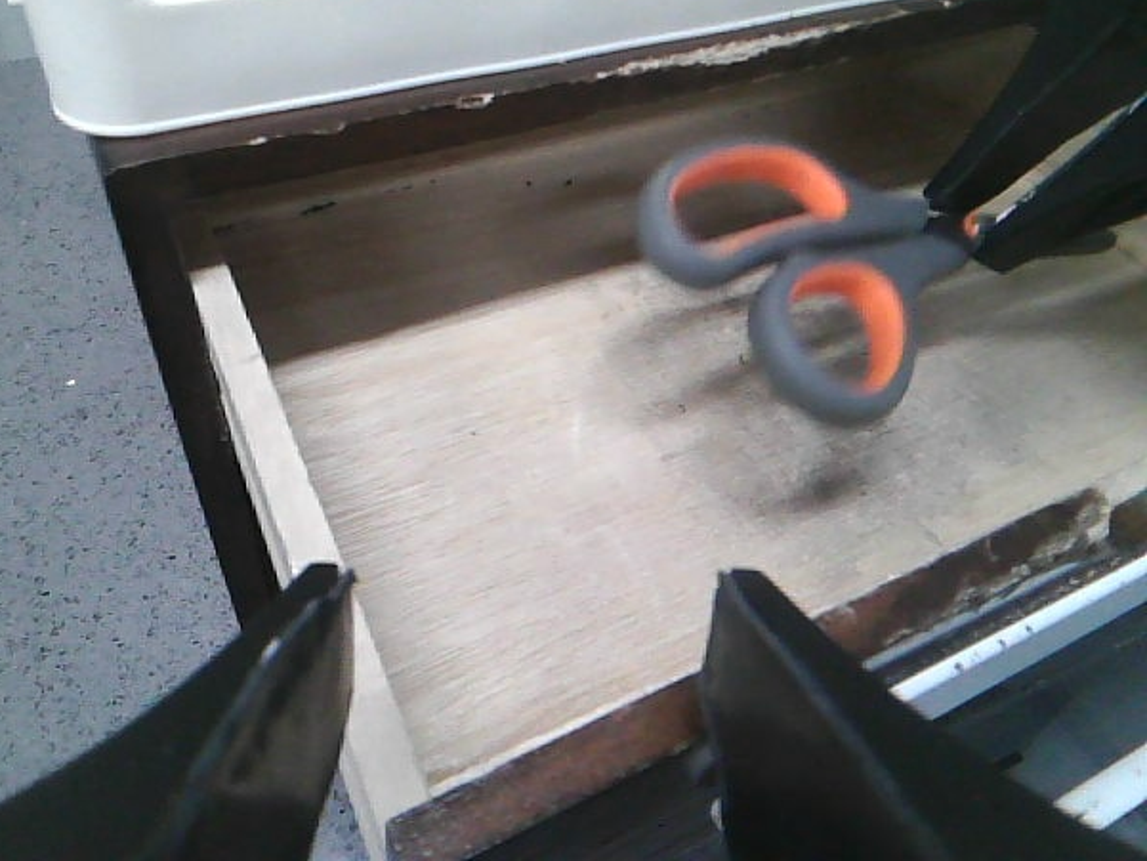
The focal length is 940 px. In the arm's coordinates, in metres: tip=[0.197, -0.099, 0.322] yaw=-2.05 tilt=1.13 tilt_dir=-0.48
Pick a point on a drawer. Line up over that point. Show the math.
Drawer: pixel (483, 413)
Spot straight below the gripper: (526, 727)
Gap right in the picture ≈ -0.012 m
Gap up in the picture ≈ 0.118 m
Picture right, in the arm's axes = (cos(yaw), sin(yaw)) = (cos(-2.05), sin(-2.05)) = (-0.461, -0.887)
Picture up, in the arm's axes = (-sin(yaw), cos(yaw)) = (0.887, -0.461)
Move = gap right × picture right + gap up × picture up = -0.012 × (-0.461, -0.887) + 0.118 × (0.887, -0.461) = (0.110, -0.044) m
Target = tip + move = (0.197, -0.099) + (0.110, -0.044) = (0.307, -0.143) m
Distance to move = √(0.110² + (-0.044)²) = 0.118 m
Lined up before moving (within 0.02 m)? 0.118 ≥ 0.02, so no
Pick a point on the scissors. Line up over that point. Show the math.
Scissors: pixel (865, 245)
Spot straight below the gripper: (526, 727)
Gap right in the picture ≈ 0.090 m
Gap up in the picture ≈ 0.143 m
Picture right, in the arm's axes = (cos(yaw), sin(yaw)) = (cos(-2.05), sin(-2.05)) = (-0.461, -0.887)
Picture up, in the arm's axes = (-sin(yaw), cos(yaw)) = (0.887, -0.461)
Move = gap right × picture right + gap up × picture up = 0.090 × (-0.461, -0.887) + 0.143 × (0.887, -0.461) = (0.085, -0.146) m
Target = tip + move = (0.197, -0.099) + (0.085, -0.146) = (0.282, -0.245) m
Distance to move = √(0.085² + (-0.146)²) = 0.169 m
Lined up before moving (within 0.02 m)? 0.169 ≥ 0.02, so no
